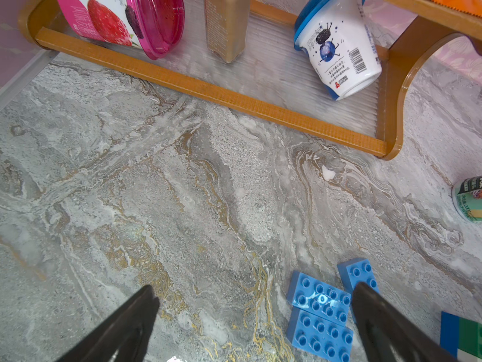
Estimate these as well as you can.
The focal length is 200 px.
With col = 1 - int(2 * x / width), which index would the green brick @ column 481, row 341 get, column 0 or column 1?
column 0
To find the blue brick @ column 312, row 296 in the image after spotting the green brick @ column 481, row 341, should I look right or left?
left
